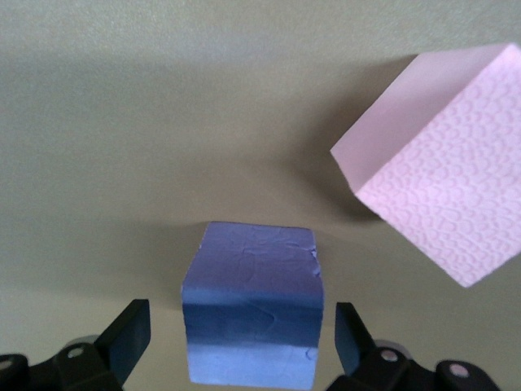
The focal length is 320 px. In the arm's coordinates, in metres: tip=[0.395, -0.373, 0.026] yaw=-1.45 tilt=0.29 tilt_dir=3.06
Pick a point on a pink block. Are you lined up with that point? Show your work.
Pink block: pixel (429, 158)
Spot straight below the gripper: (243, 318)
Offset right in the image ≈ 0.066 m
Offset up in the image ≈ 0.093 m
Image right, in the arm's axes = (cos(yaw), sin(yaw)) = (cos(-1.45), sin(-1.45)) = (0.121, -0.993)
Image up, in the arm's axes = (-sin(yaw), cos(yaw)) = (0.993, 0.121)
Move = offset right × image right + offset up × image up = 0.066 × (0.121, -0.993) + 0.093 × (0.993, 0.121) = (0.100, -0.054) m
Target = tip + move = (0.395, -0.373) + (0.100, -0.054) = (0.495, -0.427) m
Distance to move = √(0.100² + (-0.054)²) = 0.114 m
Lined up (within 0.02 m)? 0.114 ≥ 0.02, so no
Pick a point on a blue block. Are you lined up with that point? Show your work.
Blue block: pixel (252, 293)
Spot straight below the gripper: (243, 318)
Offset right in the image ≈ 0.007 m
Offset up in the image ≈ 0.034 m
Image right, in the arm's axes = (cos(yaw), sin(yaw)) = (cos(-1.45), sin(-1.45)) = (0.121, -0.993)
Image up, in the arm's axes = (-sin(yaw), cos(yaw)) = (0.993, 0.121)
Move = offset right × image right + offset up × image up = 0.007 × (0.121, -0.993) + 0.034 × (0.993, 0.121) = (0.035, -0.003) m
Target = tip + move = (0.395, -0.373) + (0.035, -0.003) = (0.430, -0.376) m
Distance to move = √(0.035² + (-0.003)²) = 0.035 m
Lined up (within 0.02 m)? 0.035 ≥ 0.02, so no
